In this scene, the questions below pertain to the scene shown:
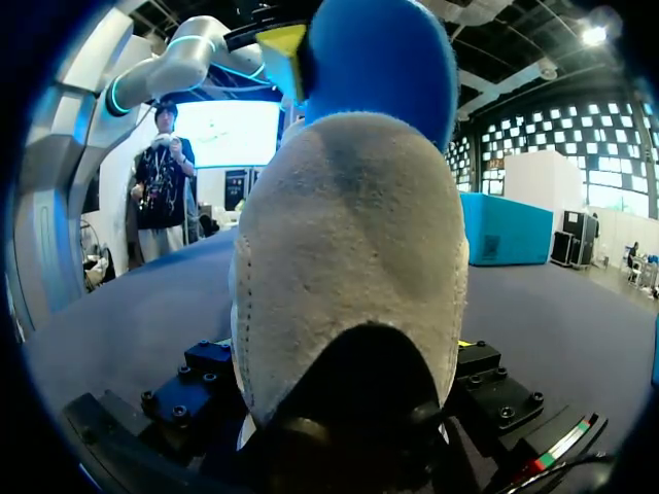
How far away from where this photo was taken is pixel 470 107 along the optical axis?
14.324 ft

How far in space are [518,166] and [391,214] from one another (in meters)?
6.320

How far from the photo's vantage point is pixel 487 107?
4.152 m

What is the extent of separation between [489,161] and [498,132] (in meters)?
0.969

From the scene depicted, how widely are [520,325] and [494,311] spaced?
0.039 metres

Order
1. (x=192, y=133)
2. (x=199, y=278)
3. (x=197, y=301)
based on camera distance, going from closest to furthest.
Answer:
1. (x=197, y=301)
2. (x=199, y=278)
3. (x=192, y=133)

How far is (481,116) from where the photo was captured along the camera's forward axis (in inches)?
184.51

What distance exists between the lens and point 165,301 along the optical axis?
0.181m

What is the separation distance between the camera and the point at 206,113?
137.8 cm

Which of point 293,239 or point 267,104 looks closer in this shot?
point 293,239

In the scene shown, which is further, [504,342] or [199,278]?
[199,278]

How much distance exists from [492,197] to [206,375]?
1.509ft

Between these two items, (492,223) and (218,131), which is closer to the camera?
(492,223)

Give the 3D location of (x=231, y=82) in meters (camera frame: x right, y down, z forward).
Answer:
(-2.392, -3.615, 3.058)

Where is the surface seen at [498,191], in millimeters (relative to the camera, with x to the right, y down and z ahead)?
(4312, -1700, 4737)

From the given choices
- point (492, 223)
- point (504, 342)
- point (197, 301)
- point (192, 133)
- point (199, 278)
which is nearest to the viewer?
point (504, 342)

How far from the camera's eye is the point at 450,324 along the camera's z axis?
5.1 cm

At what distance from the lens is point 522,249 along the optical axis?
37.1 centimetres

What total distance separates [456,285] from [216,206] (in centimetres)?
483.3

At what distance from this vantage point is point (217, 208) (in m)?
3.789

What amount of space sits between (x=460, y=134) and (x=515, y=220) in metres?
7.230

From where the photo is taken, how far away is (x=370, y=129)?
0.051 m

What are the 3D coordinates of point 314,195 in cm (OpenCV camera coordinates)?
(-0.7, -1.4, 5.0)
